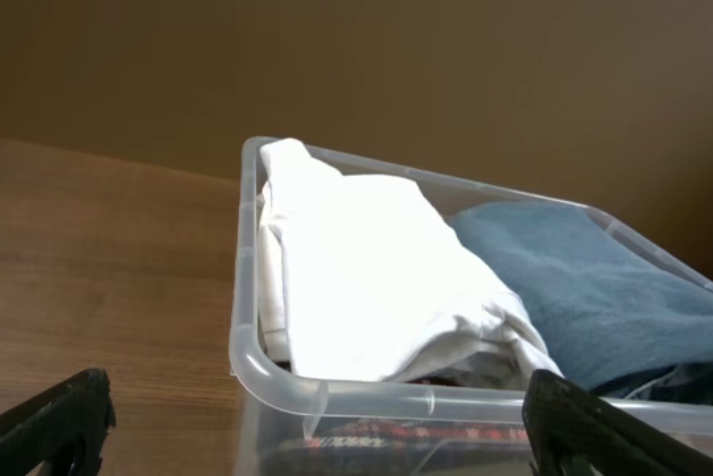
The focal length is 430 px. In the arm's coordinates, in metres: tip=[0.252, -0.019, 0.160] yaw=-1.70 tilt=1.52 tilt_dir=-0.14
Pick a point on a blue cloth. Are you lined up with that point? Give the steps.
Blue cloth: at (626, 319)
Where the gripper would land if lowered straight down: below the picture
Error right in the picture ≈ 0.208 m
Error up in the picture ≈ 0.141 m
Picture right, in the arm's axes = (cos(yaw), sin(yaw)) = (cos(-1.70), sin(-1.70)) = (-0.129, -0.992)
Picture up, in the arm's axes = (-sin(yaw), cos(yaw)) = (0.992, -0.129)
Move = error right × picture right + error up × picture up = 0.208 × (-0.129, -0.992) + 0.141 × (0.992, -0.129) = (0.113, -0.225) m
Target = tip + move = (0.252, -0.019) + (0.113, -0.225) = (0.365, -0.244) m
Distance to move = √(0.113² + (-0.225)²) = 0.252 m
Lined up (within 0.02 m)? 0.252 ≥ 0.02, so no
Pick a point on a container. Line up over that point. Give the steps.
Container: at (324, 427)
Where the gripper would land if lowered straight down: below the picture
Error right in the picture ≈ 0.020 m
Error up in the picture ≈ 0.045 m
Picture right, in the arm's axes = (cos(yaw), sin(yaw)) = (cos(-1.70), sin(-1.70)) = (-0.129, -0.992)
Picture up, in the arm's axes = (-sin(yaw), cos(yaw)) = (0.992, -0.129)
Move = error right × picture right + error up × picture up = 0.020 × (-0.129, -0.992) + 0.045 × (0.992, -0.129) = (0.042, -0.026) m
Target = tip + move = (0.252, -0.019) + (0.042, -0.026) = (0.294, -0.045) m
Distance to move = √(0.042² + (-0.026)²) = 0.049 m
Lined up to begin with (within 0.02 m)? 0.049 ≥ 0.02, so no
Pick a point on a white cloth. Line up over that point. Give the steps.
White cloth: at (388, 306)
Where the gripper would land if lowered straight down: below the picture
Error right in the picture ≈ 0.050 m
Error up in the picture ≈ 0.112 m
Picture right, in the arm's axes = (cos(yaw), sin(yaw)) = (cos(-1.70), sin(-1.70)) = (-0.129, -0.992)
Picture up, in the arm's axes = (-sin(yaw), cos(yaw)) = (0.992, -0.129)
Move = error right × picture right + error up × picture up = 0.050 × (-0.129, -0.992) + 0.112 × (0.992, -0.129) = (0.105, -0.064) m
Target = tip + move = (0.252, -0.019) + (0.105, -0.064) = (0.357, -0.083) m
Distance to move = √(0.105² + (-0.064)²) = 0.123 m
Lined up to begin with (within 0.02 m)? 0.123 ≥ 0.02, so no
